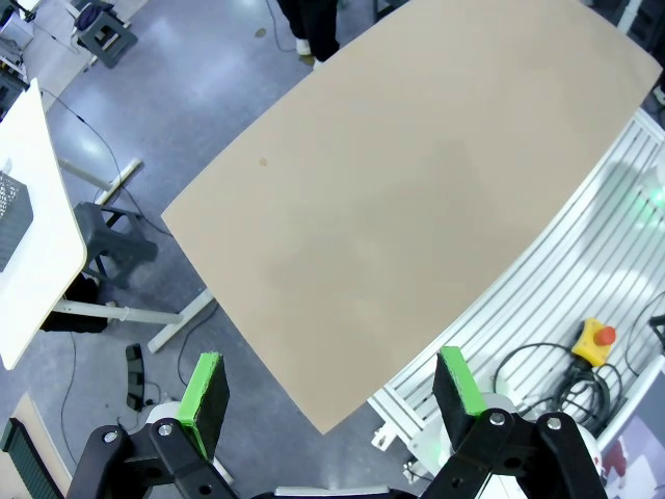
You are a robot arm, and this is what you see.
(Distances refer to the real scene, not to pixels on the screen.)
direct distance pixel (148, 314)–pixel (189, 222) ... 89.7 centimeters
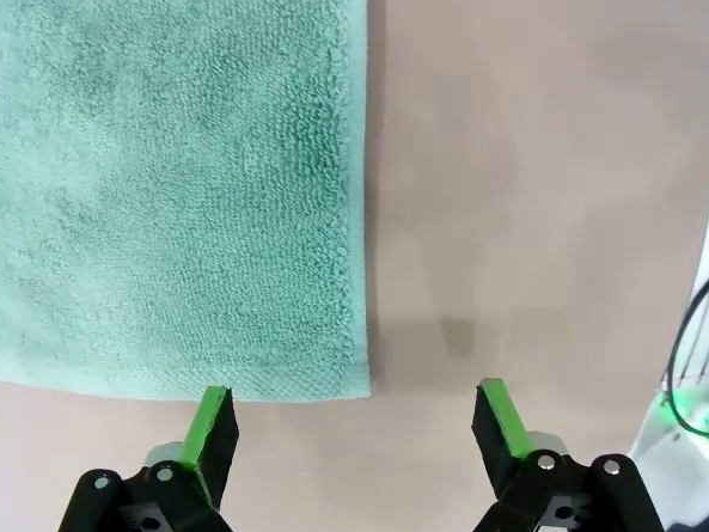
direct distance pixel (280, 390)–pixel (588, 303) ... 12.2 centimeters
